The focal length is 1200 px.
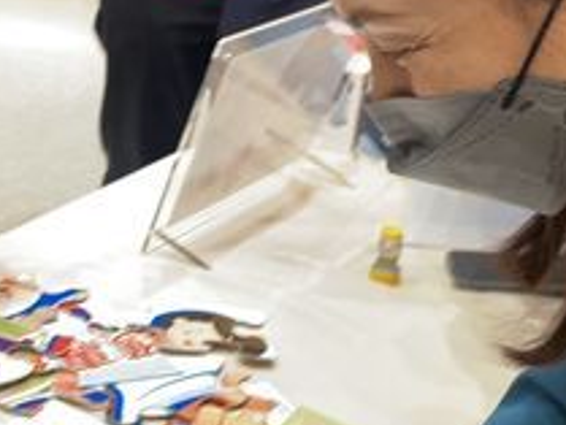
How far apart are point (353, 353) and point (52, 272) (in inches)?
12.5

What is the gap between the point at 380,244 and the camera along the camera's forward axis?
1.36 m

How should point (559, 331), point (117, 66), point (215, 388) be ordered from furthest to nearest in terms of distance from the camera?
point (117, 66)
point (215, 388)
point (559, 331)

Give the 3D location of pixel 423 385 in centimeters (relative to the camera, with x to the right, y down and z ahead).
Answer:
(13, 16, 113)

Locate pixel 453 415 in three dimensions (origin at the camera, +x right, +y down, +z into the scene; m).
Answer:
(0.15, 0.18, 1.10)

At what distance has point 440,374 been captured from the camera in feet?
3.78

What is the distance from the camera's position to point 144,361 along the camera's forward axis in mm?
1084

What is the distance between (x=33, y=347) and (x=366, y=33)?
0.54m

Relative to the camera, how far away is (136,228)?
1.33 meters

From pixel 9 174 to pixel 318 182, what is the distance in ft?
5.07

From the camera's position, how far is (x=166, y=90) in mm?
1802

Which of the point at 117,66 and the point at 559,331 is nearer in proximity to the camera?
the point at 559,331

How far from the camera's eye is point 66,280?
1214mm

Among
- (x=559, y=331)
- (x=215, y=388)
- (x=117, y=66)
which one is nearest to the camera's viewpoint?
(x=559, y=331)

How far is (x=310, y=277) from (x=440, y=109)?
0.60m

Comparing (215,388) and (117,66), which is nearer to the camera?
(215,388)

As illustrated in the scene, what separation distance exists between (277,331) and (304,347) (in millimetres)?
35

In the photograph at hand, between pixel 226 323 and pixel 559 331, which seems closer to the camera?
pixel 559 331

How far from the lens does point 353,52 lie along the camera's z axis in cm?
158

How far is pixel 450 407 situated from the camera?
1.11 meters

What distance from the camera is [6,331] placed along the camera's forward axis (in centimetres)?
111

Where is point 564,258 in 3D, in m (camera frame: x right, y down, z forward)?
(0.19, 0.03, 0.84)

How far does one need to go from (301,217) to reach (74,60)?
2382 mm
